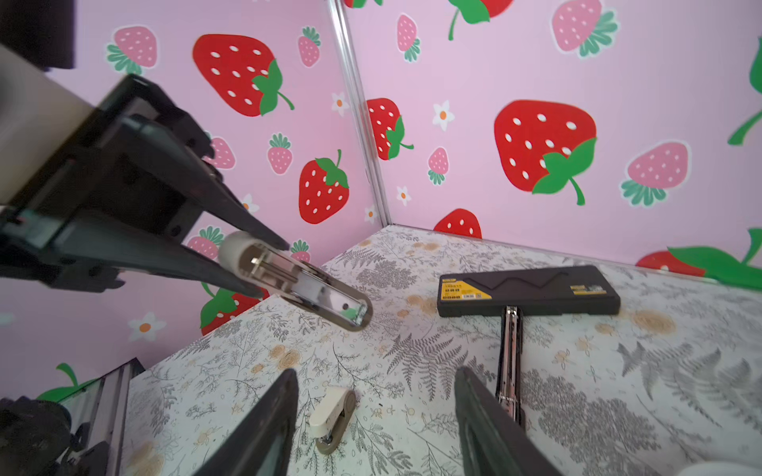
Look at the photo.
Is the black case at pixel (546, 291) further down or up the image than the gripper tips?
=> up
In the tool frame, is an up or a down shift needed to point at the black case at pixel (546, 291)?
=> down
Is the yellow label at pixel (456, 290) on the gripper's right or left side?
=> right
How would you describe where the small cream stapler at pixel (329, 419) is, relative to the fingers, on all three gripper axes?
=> 51 mm left, 227 mm down, 119 mm forward
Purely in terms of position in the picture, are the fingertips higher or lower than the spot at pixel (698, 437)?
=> higher
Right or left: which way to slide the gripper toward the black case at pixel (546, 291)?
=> right
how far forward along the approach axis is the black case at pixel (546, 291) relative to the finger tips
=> roughly 261 mm
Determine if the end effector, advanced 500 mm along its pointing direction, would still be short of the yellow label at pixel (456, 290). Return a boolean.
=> false
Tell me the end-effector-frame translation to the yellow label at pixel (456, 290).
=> 143 mm right, 206 mm down, 307 mm forward
